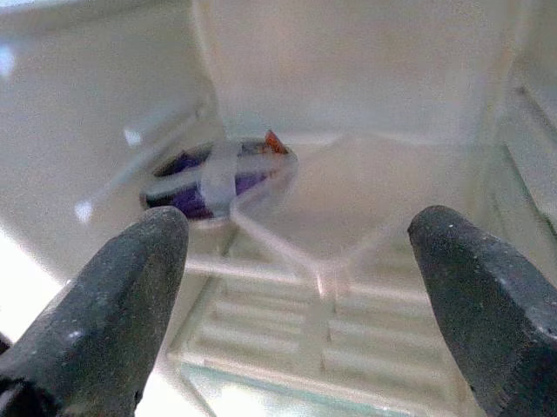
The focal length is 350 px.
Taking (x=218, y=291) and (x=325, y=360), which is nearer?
(x=325, y=360)

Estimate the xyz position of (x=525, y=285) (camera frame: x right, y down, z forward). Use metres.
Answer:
(0.044, 0.015, 0.063)

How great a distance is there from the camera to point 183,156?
39.3 centimetres

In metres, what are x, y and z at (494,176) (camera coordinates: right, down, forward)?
(0.242, -0.031, 0.392)

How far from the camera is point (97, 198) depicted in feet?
1.075

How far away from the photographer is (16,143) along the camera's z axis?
0.261 m

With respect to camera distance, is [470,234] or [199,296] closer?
[470,234]

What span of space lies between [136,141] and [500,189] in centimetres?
39.0

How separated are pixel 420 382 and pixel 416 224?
0.988ft

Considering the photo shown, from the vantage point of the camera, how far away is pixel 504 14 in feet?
1.069

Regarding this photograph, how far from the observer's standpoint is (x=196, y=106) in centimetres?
45.2

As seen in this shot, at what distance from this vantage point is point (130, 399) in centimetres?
6.9

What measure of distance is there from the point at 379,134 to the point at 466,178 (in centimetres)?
12.0

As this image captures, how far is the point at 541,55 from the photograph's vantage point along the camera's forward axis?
1.003 feet

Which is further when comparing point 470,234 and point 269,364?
point 269,364

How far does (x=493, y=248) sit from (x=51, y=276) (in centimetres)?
32.7

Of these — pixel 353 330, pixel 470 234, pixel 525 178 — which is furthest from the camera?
pixel 353 330

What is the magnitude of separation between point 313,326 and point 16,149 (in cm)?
32.8

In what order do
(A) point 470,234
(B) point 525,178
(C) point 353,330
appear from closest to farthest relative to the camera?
(A) point 470,234
(B) point 525,178
(C) point 353,330

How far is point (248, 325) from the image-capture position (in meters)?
0.421

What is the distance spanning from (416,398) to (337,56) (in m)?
0.363

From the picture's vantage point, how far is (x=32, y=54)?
0.266 m

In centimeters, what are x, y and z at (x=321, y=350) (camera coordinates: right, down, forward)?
(4.6, 15.7, 37.7)
